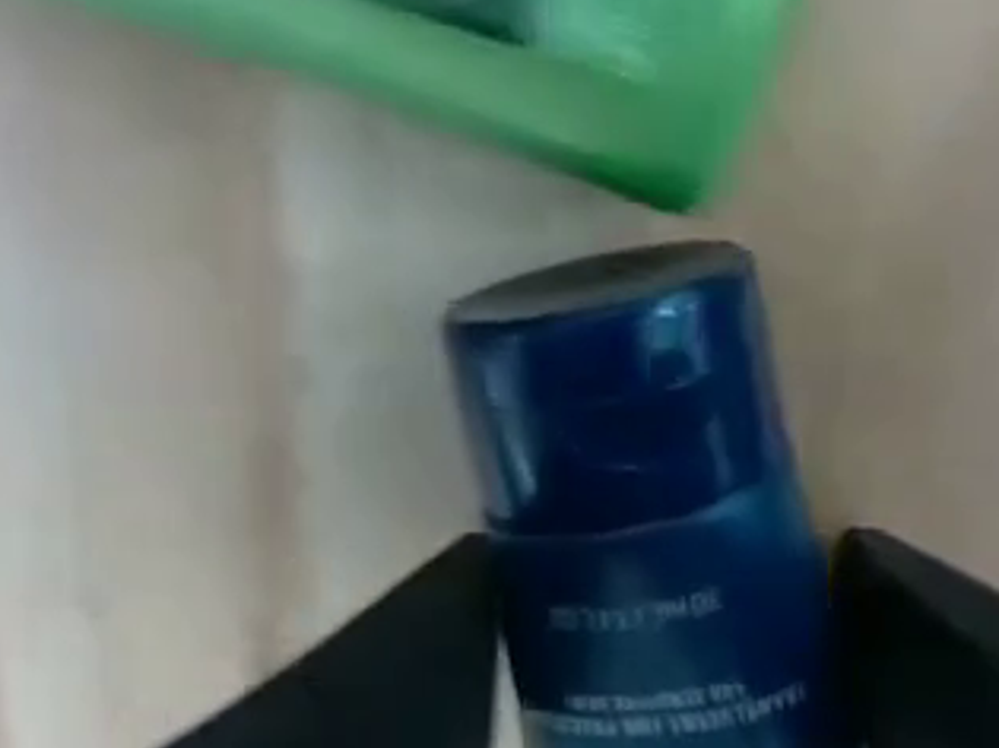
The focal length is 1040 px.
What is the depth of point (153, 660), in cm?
12.3
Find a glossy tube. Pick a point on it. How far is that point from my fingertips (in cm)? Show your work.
Where the fingertips would meet: pixel (692, 595), depth ≈ 10.9 cm
Glossy tube: pixel (648, 610), depth ≈ 8.7 cm
Ahead = object depth - fingertip depth = 8.7 - 10.9 = -2.2 cm
Right of the fingertips ≈ -0.6 cm
Down from the fingertips ≈ -0.2 cm
Straight-line distance = sqrt(ahead^2 + right^2 + down^2) = sqrt((-2.2)^2 + (-0.6)^2 + (-0.2)^2) = 2.3 cm
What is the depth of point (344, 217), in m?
0.109
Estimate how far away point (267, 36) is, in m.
0.083
